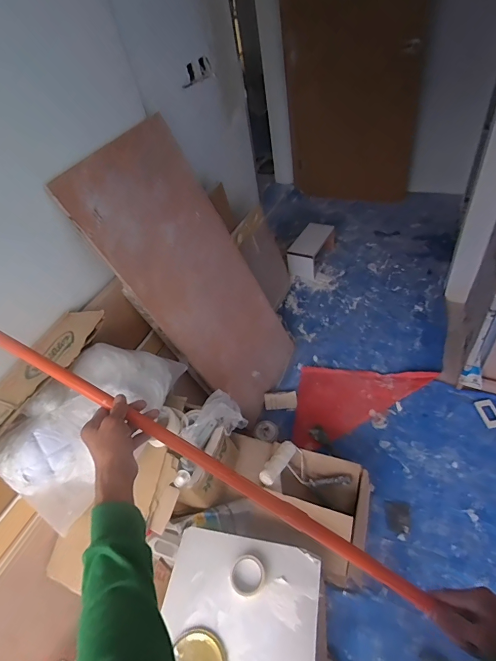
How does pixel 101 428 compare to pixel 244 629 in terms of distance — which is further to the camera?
pixel 244 629

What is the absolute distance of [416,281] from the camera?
7.346 feet

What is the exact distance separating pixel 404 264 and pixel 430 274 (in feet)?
0.573

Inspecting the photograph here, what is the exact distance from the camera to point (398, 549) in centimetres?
130.2

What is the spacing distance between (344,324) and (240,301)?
70.7 cm

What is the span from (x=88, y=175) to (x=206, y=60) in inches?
35.54

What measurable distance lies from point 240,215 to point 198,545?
5.511ft

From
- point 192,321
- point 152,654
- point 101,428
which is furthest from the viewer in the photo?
point 192,321

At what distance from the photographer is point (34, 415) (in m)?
0.954

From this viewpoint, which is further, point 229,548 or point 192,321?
point 192,321

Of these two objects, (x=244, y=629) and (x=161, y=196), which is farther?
(x=161, y=196)

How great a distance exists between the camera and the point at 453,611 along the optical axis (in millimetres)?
462

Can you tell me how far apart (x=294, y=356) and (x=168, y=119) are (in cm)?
131.2

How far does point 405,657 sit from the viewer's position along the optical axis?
1.117m

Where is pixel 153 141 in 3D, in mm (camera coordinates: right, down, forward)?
(-328, -656, 1252)

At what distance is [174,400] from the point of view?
1197mm

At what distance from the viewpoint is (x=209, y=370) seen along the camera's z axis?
154.7 cm

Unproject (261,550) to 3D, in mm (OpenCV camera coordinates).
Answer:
(40, 635, 1057)

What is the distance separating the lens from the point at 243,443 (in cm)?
138.8

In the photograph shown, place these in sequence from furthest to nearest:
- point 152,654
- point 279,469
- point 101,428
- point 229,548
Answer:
point 279,469, point 229,548, point 101,428, point 152,654

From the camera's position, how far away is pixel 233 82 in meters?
1.758

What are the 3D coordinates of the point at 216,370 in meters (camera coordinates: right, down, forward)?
(-0.137, 0.172, 1.575)

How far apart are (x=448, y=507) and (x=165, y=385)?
3.867 ft
